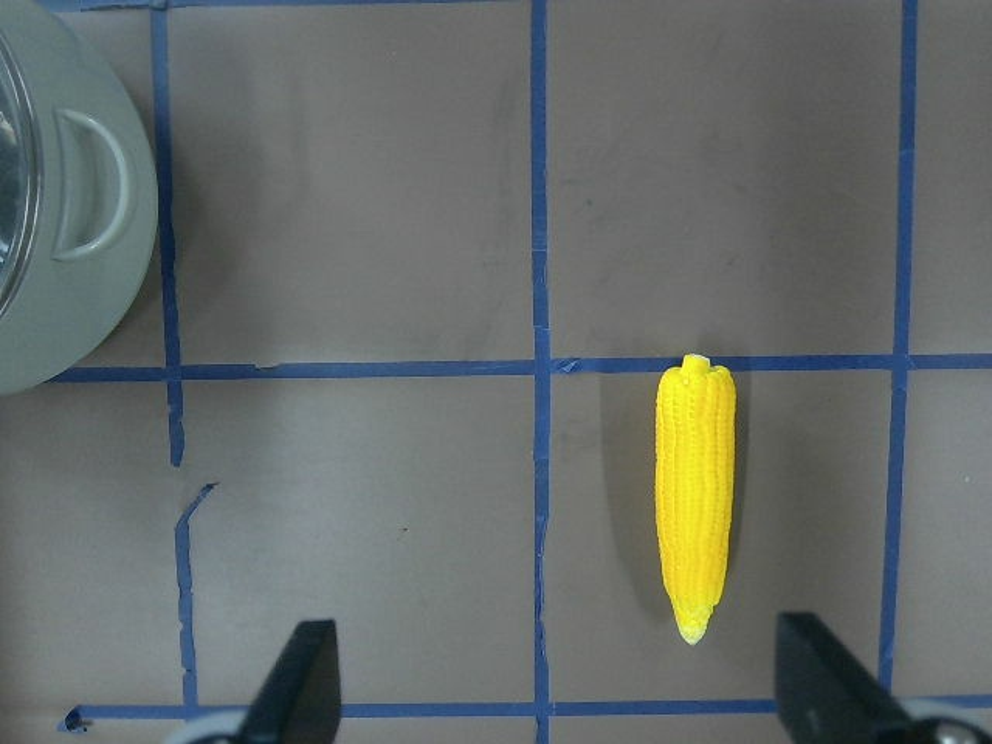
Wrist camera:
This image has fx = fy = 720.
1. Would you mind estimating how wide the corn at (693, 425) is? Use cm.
In reality, the corn at (693, 425) is 4.5 cm wide.
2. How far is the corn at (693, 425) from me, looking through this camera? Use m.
From the lens, the corn at (693, 425) is about 0.431 m away.
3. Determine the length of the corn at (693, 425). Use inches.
Taking its longest dimension, the corn at (693, 425) measures about 7.4 in.
